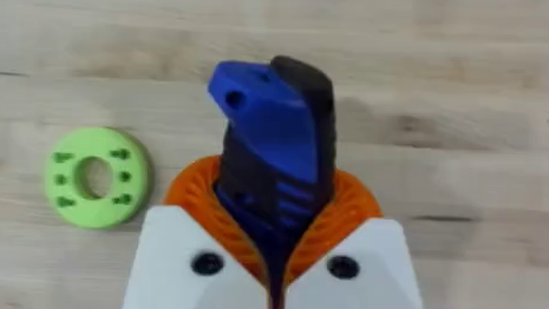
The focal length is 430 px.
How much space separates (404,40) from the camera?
1.223ft

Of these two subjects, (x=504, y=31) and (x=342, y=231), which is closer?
(x=342, y=231)

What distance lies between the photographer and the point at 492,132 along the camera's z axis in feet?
1.201

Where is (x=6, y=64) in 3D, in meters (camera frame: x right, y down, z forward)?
(-0.248, -0.084, 0.393)

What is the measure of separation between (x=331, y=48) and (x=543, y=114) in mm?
185

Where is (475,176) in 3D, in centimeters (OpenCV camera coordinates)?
(16.8, 1.8, 36.5)

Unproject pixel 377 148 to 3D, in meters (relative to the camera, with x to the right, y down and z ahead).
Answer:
(0.087, -0.006, 0.371)

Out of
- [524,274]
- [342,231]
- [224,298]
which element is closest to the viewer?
[224,298]

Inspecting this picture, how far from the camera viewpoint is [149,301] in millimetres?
115

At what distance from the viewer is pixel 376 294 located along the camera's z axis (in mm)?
116

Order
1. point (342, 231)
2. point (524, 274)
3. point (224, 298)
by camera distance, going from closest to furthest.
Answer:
point (224, 298) < point (342, 231) < point (524, 274)

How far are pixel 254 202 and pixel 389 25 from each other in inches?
10.51

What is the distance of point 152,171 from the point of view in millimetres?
382

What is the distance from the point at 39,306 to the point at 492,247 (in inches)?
15.68

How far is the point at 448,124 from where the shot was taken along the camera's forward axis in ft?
1.208

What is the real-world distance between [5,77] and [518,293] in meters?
0.488

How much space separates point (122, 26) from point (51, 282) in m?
0.240

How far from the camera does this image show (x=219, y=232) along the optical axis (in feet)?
0.468

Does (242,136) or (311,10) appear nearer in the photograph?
(242,136)

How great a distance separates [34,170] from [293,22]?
269 mm

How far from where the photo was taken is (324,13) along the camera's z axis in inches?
14.86

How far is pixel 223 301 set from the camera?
11.6cm

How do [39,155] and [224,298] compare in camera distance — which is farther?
[39,155]
